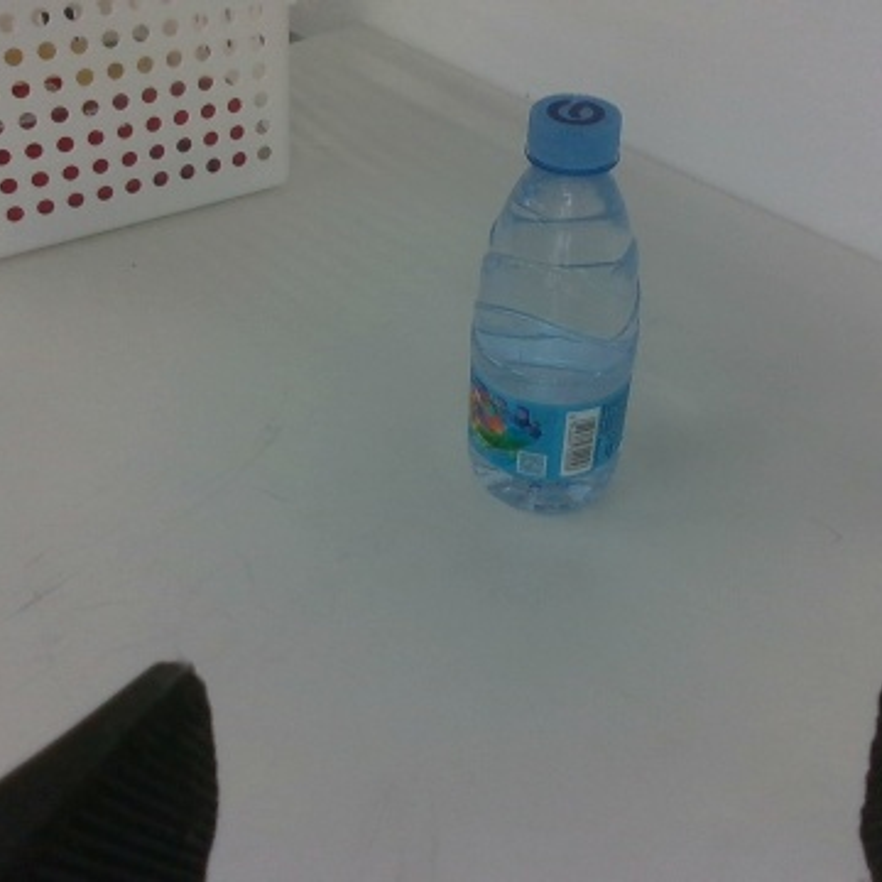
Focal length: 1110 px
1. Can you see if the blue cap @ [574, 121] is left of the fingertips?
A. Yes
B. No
B
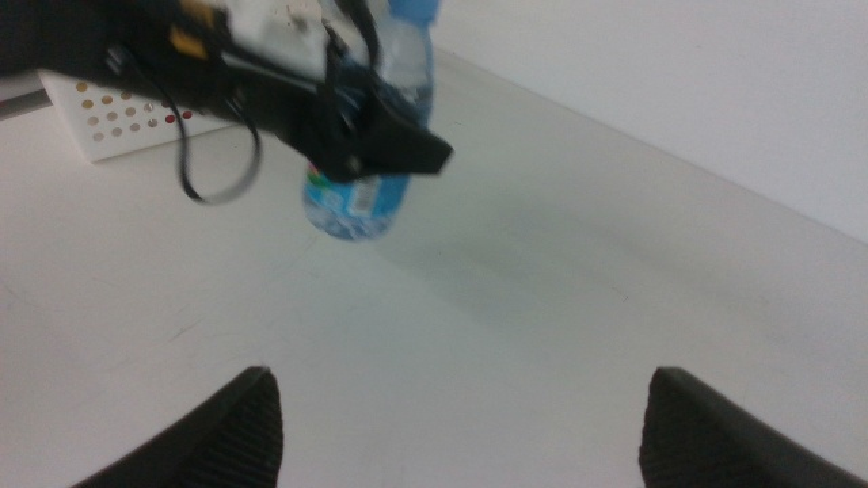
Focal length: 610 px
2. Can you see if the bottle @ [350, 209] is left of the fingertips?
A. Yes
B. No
A
